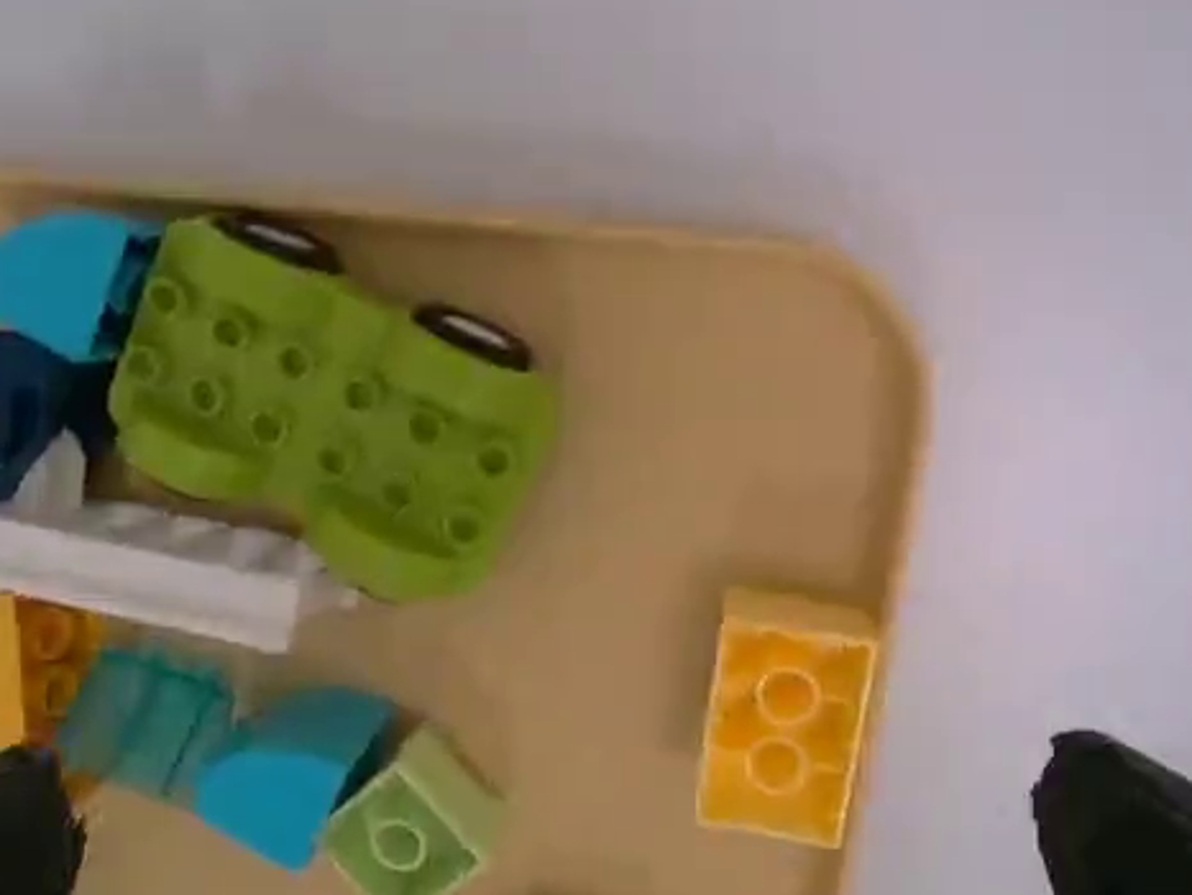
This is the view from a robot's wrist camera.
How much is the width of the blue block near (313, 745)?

about 0.042 m

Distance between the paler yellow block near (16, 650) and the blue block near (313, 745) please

about 0.074 m

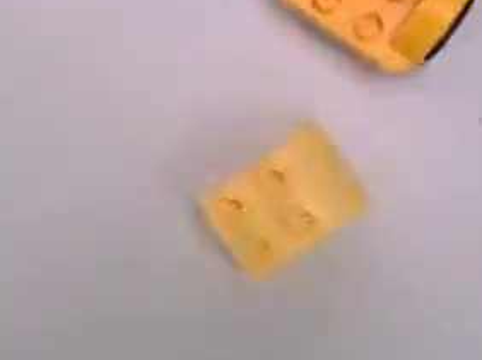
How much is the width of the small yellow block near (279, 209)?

about 0.031 m

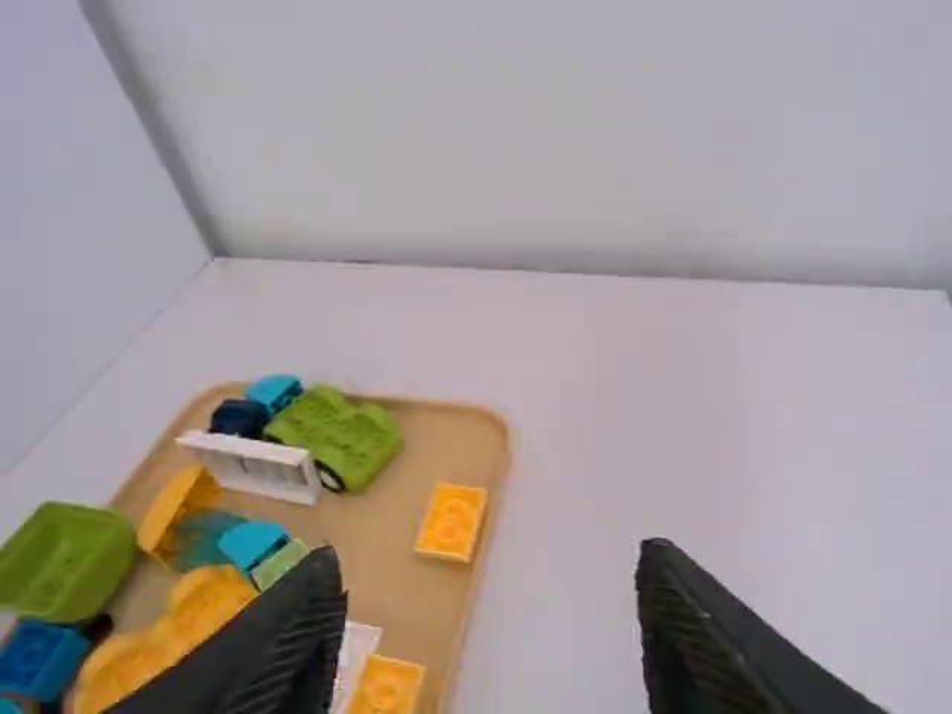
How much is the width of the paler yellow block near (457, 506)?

about 0.034 m

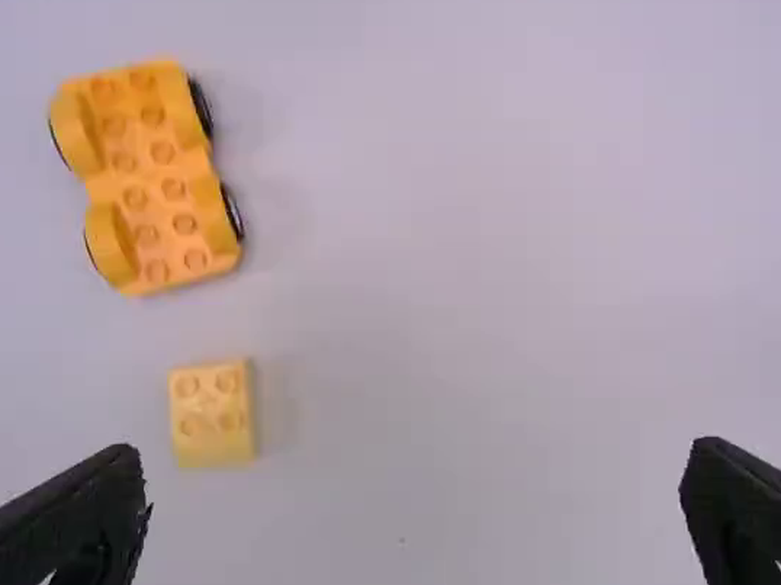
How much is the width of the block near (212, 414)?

about 0.033 m

